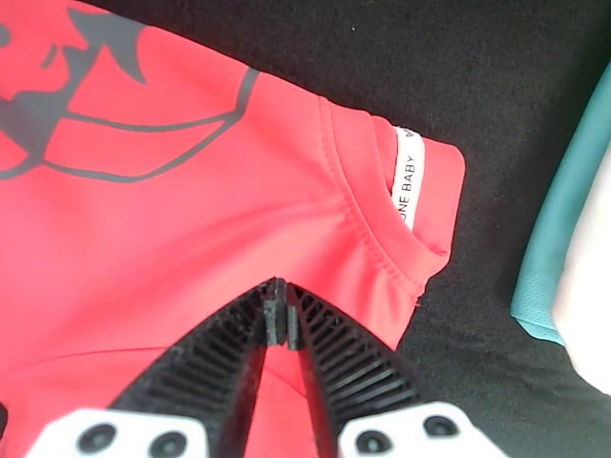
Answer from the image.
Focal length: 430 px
Operator: Seen from the camera, which is farther off, the red fabric at (192, 220) or the surface at (236, 311)? Tell me briefly.
Robot: The red fabric at (192, 220), I'd say.
Operator: Need depth of the collar label at (409, 176) from the camera. Answer in a sentence.
Robot: Its depth is about 16.3 centimeters.
Operator: From this vantage point, how far off is the surface at (405, 288)? Answer in a sentence.
Robot: Its depth is about 16.7 centimeters.
Operator: checking depth order, the surface at (348, 362) or the surface at (232, 147) nearer the camera? Answer in a sentence.
Robot: I'd say the surface at (348, 362).
Operator: I want to know how far the collar label at (409, 176) is from the red fabric at (192, 220). Tell me briefly.
Robot: Straight line: 8.5 centimeters.
Operator: how far away is the surface at (355, 165) from the camera in this shot
Tell me briefly.
Robot: Depth: 16.3 centimeters.
